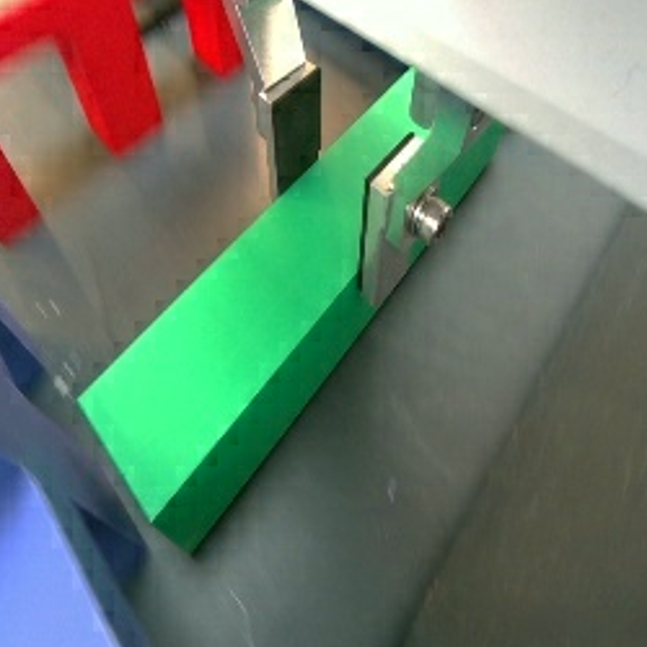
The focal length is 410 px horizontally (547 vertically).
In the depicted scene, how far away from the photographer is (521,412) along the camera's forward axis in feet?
0.517

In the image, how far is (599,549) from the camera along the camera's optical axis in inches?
4.09

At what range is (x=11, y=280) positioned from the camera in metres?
0.178

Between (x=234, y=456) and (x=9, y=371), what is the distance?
9.7 centimetres

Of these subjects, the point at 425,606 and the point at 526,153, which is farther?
the point at 526,153

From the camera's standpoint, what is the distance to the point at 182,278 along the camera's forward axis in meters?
0.180

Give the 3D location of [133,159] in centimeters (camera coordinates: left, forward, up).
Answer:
(10.1, 21.1, 6.6)

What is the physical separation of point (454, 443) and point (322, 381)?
5.2cm

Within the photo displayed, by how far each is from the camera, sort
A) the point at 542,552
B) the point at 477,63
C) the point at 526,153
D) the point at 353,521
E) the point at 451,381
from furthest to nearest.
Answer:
the point at 526,153
the point at 451,381
the point at 353,521
the point at 542,552
the point at 477,63

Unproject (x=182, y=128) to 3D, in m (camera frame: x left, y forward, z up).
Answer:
(0.079, 0.221, 0.082)

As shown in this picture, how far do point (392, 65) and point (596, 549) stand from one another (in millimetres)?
219

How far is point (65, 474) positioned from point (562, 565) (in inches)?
5.07

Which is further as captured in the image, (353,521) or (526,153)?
(526,153)

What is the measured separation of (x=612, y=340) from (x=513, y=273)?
48 millimetres

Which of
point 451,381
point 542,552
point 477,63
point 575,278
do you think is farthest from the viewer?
point 575,278

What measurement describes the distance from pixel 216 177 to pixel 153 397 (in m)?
0.121

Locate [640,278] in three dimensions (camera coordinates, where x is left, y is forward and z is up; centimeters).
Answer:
(-12.2, 15.7, 1.3)

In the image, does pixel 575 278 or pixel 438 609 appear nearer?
pixel 438 609

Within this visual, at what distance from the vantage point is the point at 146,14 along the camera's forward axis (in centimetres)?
25.9

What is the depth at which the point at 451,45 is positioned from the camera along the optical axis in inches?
2.41

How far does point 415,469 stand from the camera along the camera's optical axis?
0.485ft

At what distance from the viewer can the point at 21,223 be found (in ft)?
0.615

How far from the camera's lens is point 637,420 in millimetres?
120
